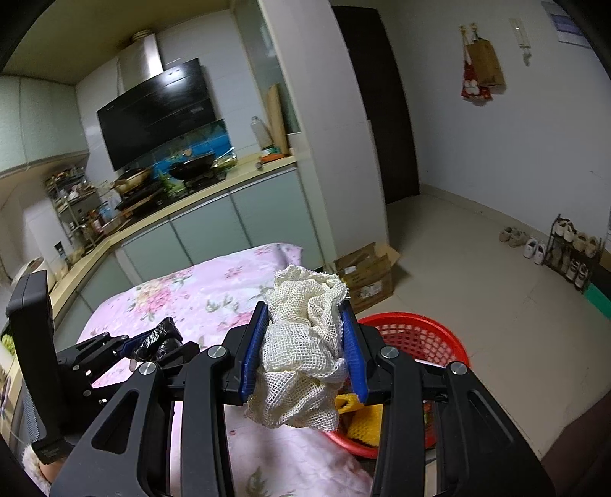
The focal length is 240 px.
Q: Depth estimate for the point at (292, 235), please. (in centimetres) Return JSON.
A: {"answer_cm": 137.9}
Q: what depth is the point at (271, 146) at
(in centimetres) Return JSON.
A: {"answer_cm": 151.2}
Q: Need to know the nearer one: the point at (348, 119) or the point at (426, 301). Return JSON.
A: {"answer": "point at (348, 119)"}
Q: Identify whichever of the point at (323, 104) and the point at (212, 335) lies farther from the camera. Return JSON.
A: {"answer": "point at (323, 104)"}
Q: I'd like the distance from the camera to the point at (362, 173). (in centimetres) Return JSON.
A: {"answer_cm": 103.7}
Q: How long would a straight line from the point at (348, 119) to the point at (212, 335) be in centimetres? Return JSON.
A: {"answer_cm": 96.8}
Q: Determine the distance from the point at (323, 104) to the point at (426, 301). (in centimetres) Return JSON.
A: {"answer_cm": 107.2}
